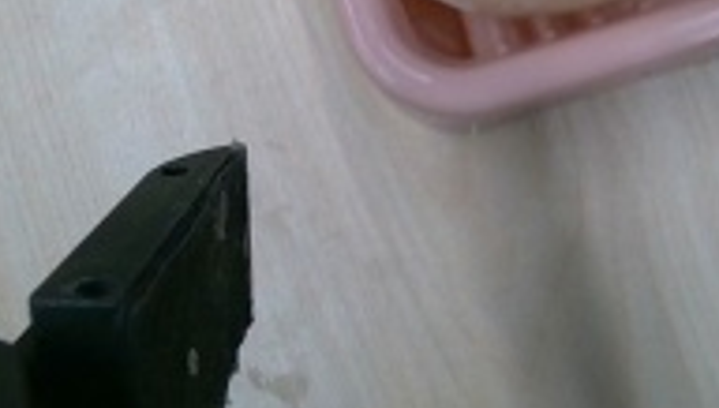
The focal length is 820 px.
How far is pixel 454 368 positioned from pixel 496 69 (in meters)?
0.067

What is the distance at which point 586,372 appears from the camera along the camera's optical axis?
16.5 centimetres

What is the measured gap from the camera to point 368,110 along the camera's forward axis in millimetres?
167

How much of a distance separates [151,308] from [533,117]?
0.108 meters

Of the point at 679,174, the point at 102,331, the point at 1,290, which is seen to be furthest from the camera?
the point at 1,290

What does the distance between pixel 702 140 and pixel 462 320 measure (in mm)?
61

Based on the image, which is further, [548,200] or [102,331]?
[548,200]

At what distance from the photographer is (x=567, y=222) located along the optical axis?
0.534 feet

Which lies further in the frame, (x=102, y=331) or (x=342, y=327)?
(x=342, y=327)

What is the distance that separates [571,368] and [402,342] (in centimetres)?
3.5

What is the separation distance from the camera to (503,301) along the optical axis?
0.544 ft

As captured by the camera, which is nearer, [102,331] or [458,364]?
[102,331]

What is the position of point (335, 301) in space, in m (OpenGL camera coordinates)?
(-0.004, -0.020, -0.171)

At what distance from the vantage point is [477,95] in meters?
0.132

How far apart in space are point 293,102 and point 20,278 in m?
0.070

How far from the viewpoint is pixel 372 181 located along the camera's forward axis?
0.168m

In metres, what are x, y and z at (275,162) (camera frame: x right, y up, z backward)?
(-0.017, 0.009, -0.170)

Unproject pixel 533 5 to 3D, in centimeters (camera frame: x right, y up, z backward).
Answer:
(2.8, 3.2, -12.6)

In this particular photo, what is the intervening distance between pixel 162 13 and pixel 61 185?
42mm

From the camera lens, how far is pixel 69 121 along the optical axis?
0.176 m

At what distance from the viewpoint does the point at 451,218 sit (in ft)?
0.545

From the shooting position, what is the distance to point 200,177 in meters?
0.089

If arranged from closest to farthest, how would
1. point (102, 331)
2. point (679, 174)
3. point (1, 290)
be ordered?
point (102, 331) < point (679, 174) < point (1, 290)
